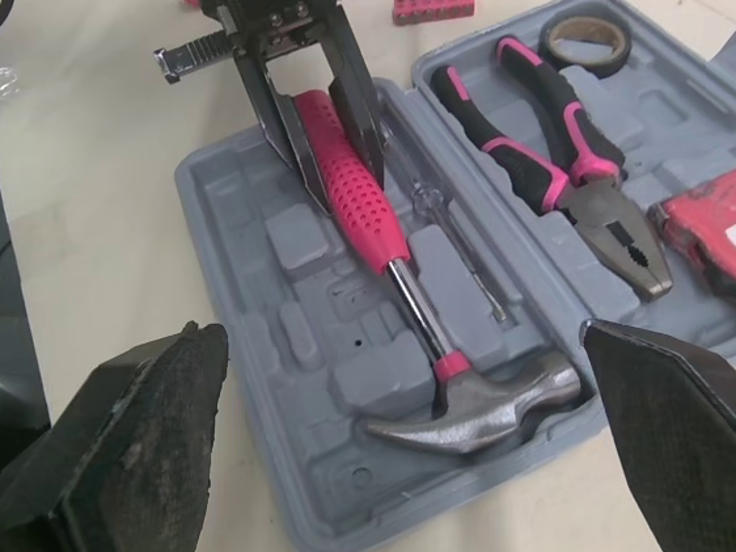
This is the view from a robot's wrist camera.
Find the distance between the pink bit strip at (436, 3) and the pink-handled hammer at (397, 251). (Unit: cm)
18.6 centimeters or so.
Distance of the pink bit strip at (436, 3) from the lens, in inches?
It's 12.0 inches away.
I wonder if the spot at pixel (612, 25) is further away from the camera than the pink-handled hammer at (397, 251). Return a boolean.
true
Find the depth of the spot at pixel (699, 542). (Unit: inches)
Around 2.6 inches.
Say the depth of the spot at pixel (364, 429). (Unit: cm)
It's about 17.8 centimeters away.
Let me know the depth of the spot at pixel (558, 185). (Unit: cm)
The camera is 20.8 centimeters from the spot at pixel (558, 185).
